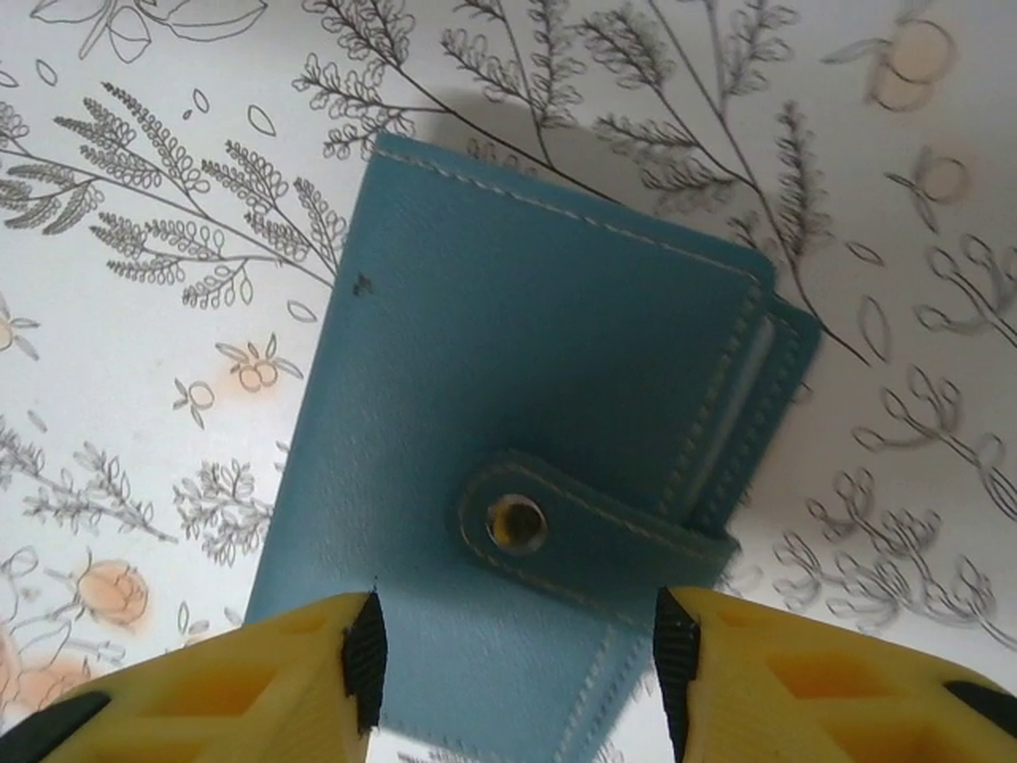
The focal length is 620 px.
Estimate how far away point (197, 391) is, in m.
0.13
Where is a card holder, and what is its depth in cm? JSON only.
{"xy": [552, 385], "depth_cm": 10.0}
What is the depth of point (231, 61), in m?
0.12
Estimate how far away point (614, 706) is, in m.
0.12
